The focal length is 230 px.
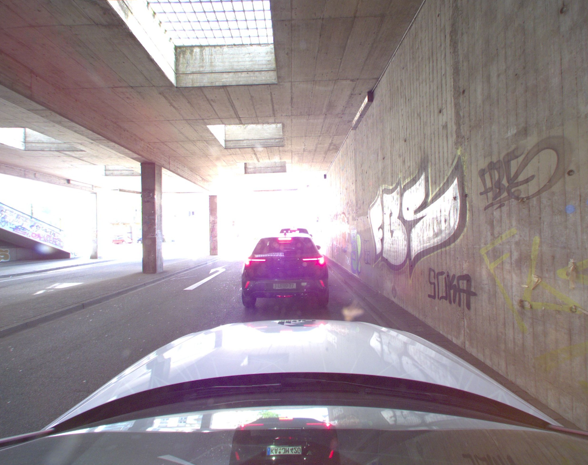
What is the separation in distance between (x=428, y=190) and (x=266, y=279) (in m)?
3.00

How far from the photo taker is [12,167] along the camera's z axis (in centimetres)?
1094

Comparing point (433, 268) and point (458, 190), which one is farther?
point (433, 268)

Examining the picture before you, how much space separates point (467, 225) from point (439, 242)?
588 millimetres

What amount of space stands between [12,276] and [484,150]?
16312 millimetres

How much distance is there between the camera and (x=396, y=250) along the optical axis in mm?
4587

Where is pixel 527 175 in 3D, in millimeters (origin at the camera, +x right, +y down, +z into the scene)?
(2027, -486, 2009)

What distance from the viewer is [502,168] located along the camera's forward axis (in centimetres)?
225

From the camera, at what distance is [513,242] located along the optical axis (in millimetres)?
2166

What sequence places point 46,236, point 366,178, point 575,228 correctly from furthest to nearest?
point 46,236 > point 366,178 > point 575,228

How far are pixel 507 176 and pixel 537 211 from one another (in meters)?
0.43

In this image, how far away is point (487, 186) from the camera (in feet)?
7.87

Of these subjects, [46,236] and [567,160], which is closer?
[567,160]

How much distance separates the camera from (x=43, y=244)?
13945mm

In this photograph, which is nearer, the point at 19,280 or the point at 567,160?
the point at 567,160

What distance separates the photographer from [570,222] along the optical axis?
1.71 meters

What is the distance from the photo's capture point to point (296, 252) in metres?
4.55

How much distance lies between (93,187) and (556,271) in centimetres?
2085

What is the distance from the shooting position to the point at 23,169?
37.4ft

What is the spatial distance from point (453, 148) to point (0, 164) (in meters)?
17.2

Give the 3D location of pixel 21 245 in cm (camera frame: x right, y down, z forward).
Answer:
(-1654, 77, 1404)

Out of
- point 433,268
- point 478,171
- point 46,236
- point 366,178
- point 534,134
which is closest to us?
point 534,134

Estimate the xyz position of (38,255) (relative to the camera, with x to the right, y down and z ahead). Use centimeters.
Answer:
(-1690, 153, 1533)
